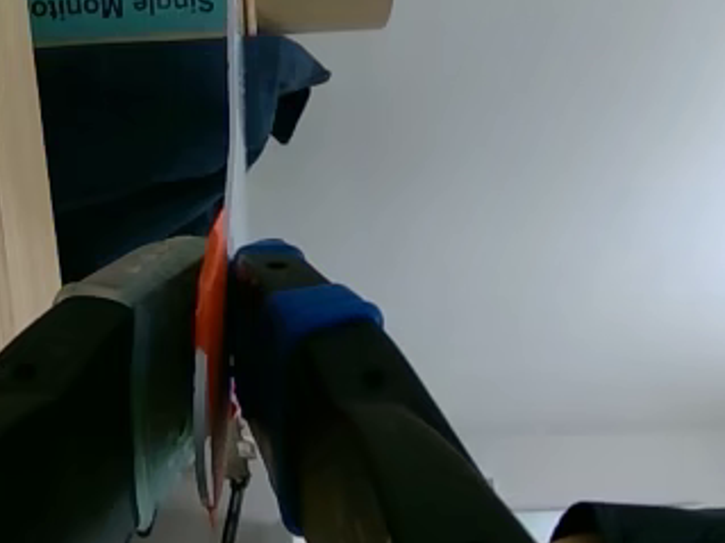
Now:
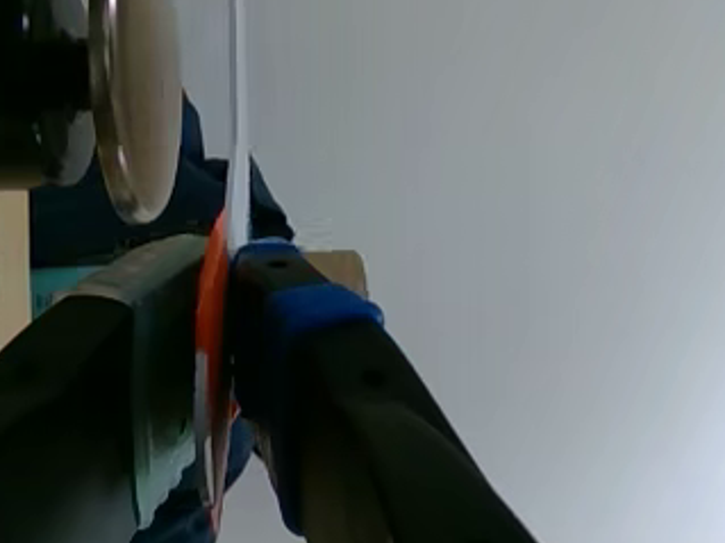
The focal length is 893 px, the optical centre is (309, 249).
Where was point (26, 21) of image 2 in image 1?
moved
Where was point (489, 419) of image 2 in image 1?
[513, 111]
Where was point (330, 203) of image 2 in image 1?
out of view
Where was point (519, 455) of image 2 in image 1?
[540, 148]
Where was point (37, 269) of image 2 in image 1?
out of view
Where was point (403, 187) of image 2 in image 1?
out of view
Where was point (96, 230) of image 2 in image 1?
out of view
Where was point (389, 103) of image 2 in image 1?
out of view
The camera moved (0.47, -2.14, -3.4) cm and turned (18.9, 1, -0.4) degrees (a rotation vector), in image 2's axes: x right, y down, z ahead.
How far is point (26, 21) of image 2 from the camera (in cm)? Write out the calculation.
Match in image 1: it moved, so can't triangulate
Depth by eye ≈ 12.8 cm
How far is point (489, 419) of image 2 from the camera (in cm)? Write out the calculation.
Match in image 1: (513, 111)
Lens distortion: small
Corrected for the turn = (513, 111) rotated by (-18.9, -1, 0.4) degrees = (497, 410)
Shift in y = 410 - 419 = -9 px, too small to triangulate
Depth by eye ≈ 132.1 cm
